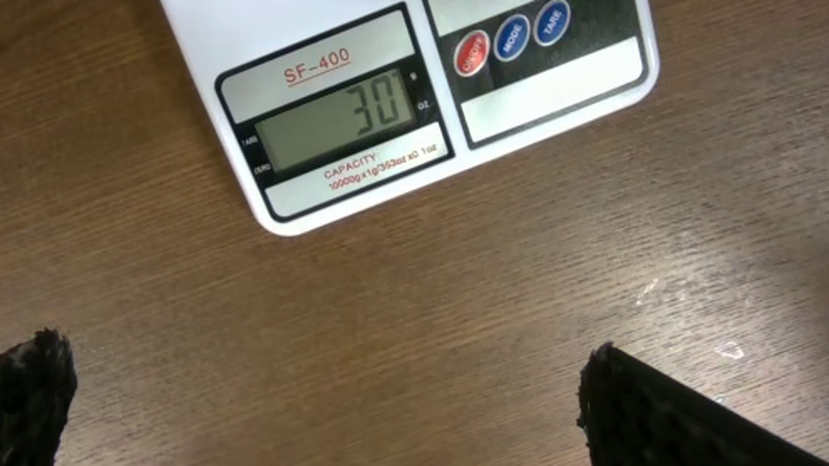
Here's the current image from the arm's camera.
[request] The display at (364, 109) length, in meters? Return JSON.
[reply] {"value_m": 0.052}
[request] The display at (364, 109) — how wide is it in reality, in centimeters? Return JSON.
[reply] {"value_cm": 1.8}
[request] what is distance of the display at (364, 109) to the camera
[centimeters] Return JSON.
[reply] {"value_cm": 18.6}
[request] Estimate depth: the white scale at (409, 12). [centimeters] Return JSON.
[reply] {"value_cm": 17.9}
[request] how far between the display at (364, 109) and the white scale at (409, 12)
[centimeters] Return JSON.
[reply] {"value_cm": 3.5}
